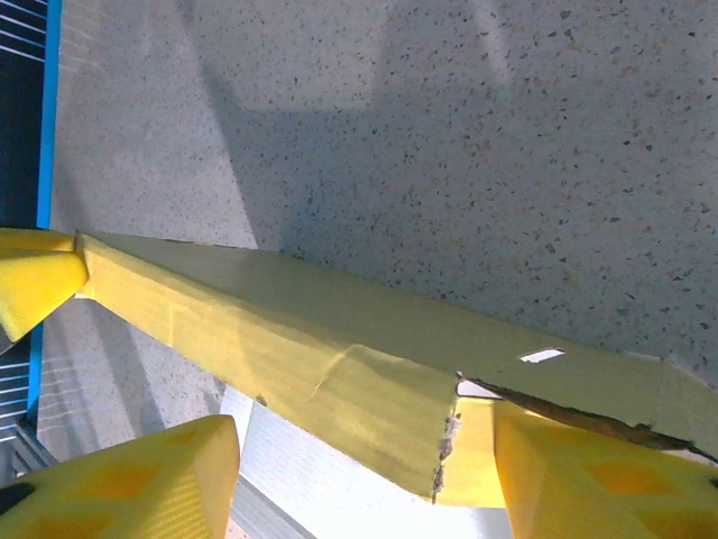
What depth would a depth sensor at the camera report for the spot at pixel column 671, row 40? Answer: 17.3 cm
Can you measure the spot at pixel column 54, row 71 to the spot at pixel column 55, row 395? Answer: 42.6 cm
Distance of the spot at pixel column 55, row 395 from the lens? Answer: 55.8 cm
What is the Euclidean distance between the spot at pixel column 669, row 70 and the spot at pixel column 567, row 84? Answer: 3.8 cm
In terms of distance from the camera, does the spot at pixel column 54, row 71 exceed the spot at pixel column 669, row 70? (Y/N) Answer: Y
Seen from the camera, which is farther off, the spot at pixel column 178, row 43 or the spot at pixel column 587, row 33? Answer: The spot at pixel column 178, row 43
Could you estimate how far the spot at pixel column 567, row 84 is from the camera? Answer: 19.6 cm
What is the true 3D distance from the spot at pixel column 178, row 43 to the spot at pixel column 671, row 40? Answer: 37.0 cm
